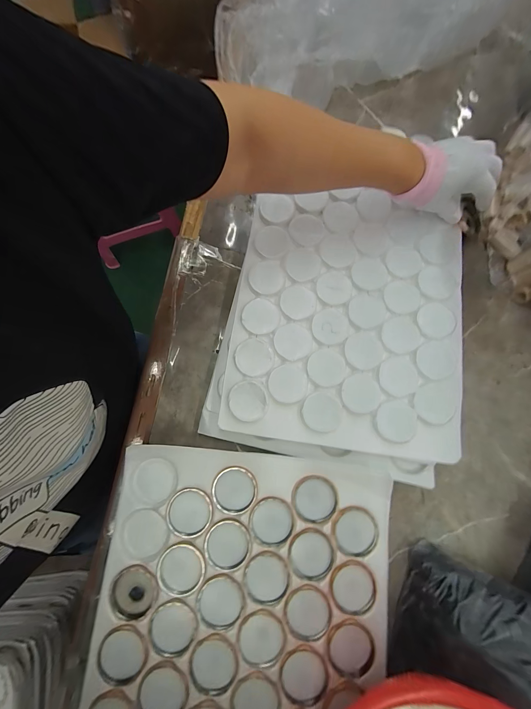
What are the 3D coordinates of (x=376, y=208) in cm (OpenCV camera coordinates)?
(16.6, -21.9, 40.9)

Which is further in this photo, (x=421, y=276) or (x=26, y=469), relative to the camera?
(x=421, y=276)

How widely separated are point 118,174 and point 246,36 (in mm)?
395

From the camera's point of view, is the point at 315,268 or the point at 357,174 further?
the point at 315,268

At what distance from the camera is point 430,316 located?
36.9cm

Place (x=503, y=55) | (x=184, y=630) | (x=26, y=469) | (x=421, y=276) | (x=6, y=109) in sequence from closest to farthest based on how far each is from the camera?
(x=6, y=109) → (x=26, y=469) → (x=184, y=630) → (x=421, y=276) → (x=503, y=55)

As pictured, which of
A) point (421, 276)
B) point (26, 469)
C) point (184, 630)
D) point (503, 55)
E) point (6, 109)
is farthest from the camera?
point (503, 55)

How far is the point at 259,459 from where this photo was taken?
32.1 centimetres

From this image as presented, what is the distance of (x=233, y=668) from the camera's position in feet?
0.923

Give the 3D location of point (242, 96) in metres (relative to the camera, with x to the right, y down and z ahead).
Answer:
(-0.020, -0.223, 0.235)

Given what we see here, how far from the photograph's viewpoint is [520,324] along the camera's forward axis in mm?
398

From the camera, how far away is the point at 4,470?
183mm

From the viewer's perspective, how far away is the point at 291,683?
0.280 meters

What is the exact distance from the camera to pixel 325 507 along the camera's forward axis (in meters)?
0.312

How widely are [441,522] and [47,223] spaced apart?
490 millimetres

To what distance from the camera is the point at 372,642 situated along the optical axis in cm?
28.9

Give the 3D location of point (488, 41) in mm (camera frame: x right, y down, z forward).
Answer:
(398, -559, 488)

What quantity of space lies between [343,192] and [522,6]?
588 mm

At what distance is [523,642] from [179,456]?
0.379 meters

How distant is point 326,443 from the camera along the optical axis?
0.339 metres

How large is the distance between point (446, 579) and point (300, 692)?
0.625ft

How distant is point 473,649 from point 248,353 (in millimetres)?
371

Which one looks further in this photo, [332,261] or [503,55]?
[503,55]
